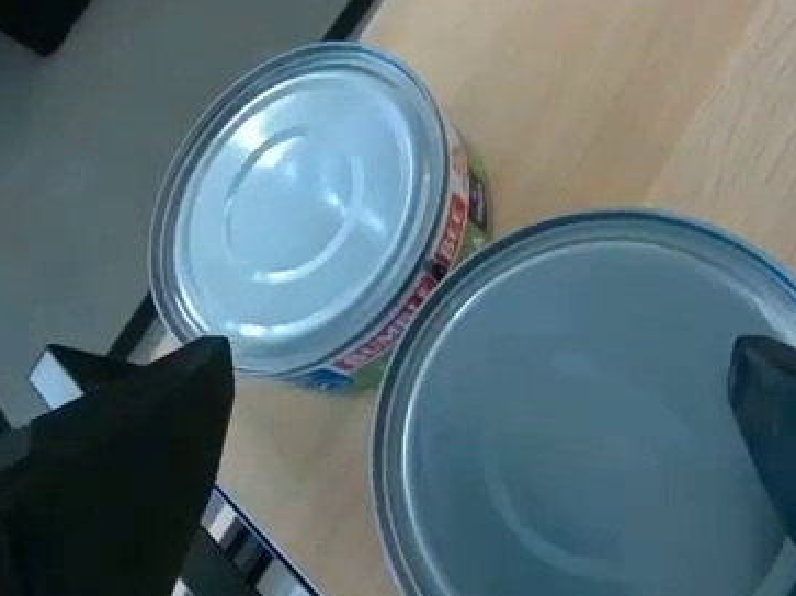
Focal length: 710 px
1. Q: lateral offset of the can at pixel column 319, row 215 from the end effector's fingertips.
Left by 3.3cm.
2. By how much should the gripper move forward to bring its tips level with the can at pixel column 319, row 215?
5.1cm.
